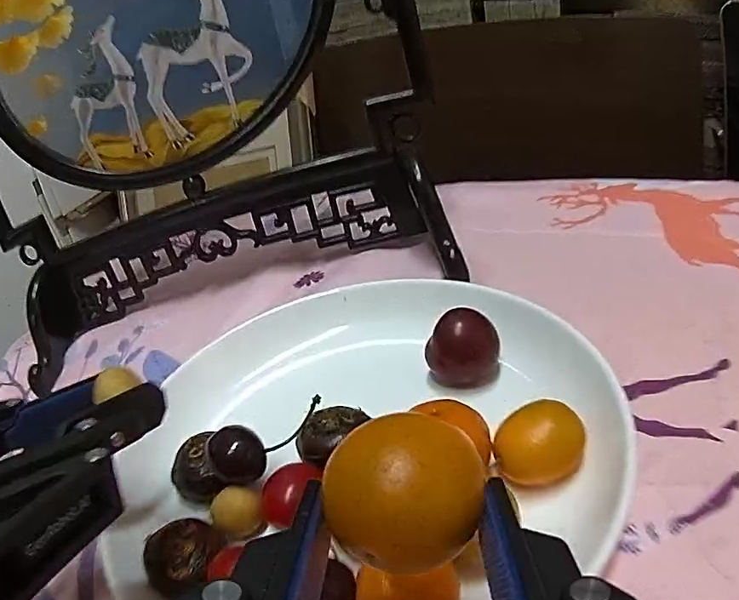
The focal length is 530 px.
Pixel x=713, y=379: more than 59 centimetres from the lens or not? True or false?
false
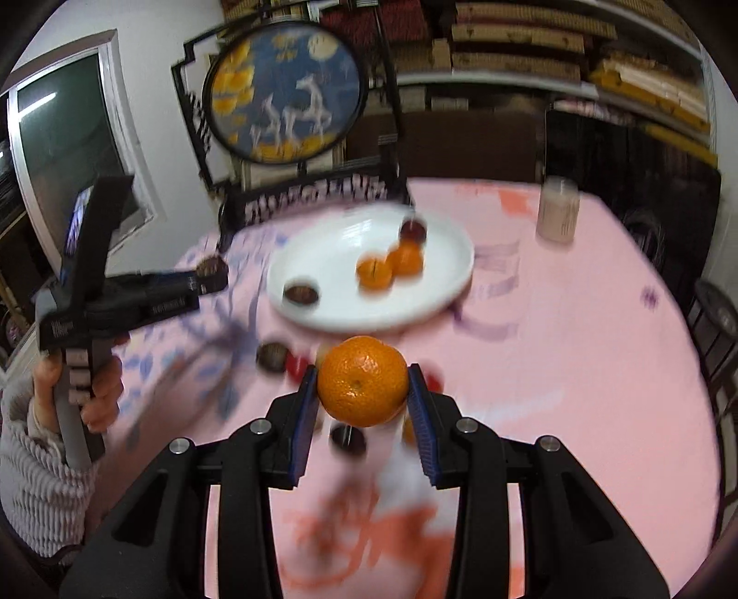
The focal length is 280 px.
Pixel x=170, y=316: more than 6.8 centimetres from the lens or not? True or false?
true
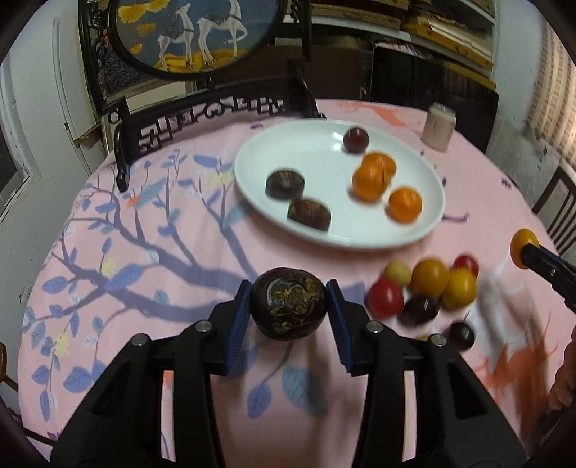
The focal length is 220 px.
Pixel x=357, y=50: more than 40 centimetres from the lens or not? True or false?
true
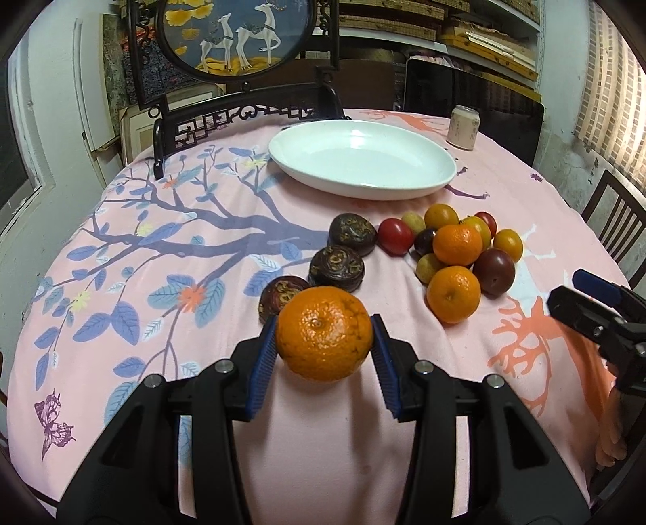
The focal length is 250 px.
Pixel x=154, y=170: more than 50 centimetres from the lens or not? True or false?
false
